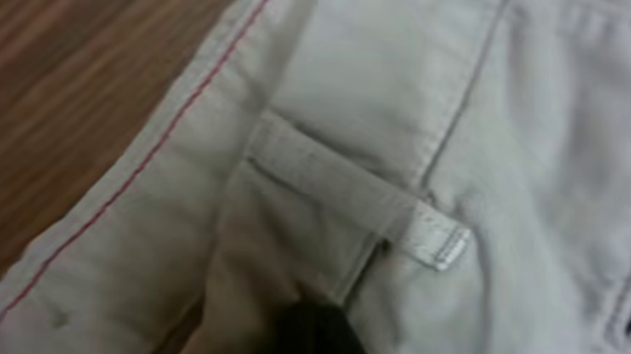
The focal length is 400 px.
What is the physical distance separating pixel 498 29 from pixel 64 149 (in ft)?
0.383

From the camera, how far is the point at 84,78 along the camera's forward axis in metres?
0.103

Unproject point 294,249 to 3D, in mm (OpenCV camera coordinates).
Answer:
(-5, 18, 98)

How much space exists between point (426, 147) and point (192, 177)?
0.059m

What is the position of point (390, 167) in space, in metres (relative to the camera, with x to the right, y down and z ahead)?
(0.018, -0.002, 0.097)

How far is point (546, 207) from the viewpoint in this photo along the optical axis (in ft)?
0.323

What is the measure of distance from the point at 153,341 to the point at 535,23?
0.129 meters

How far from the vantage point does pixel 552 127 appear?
99 mm

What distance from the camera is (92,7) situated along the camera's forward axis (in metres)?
0.104

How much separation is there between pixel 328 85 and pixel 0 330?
10.3cm

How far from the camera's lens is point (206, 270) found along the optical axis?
10.0 cm

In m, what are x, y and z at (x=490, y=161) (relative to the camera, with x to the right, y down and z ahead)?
(0.044, -0.004, 0.098)

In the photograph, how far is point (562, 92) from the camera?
0.328 ft

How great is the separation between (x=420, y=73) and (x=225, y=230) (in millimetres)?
64

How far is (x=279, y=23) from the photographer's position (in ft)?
0.336

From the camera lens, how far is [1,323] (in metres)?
0.099

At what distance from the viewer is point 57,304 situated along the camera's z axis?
0.099 m

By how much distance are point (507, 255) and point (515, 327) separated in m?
0.018
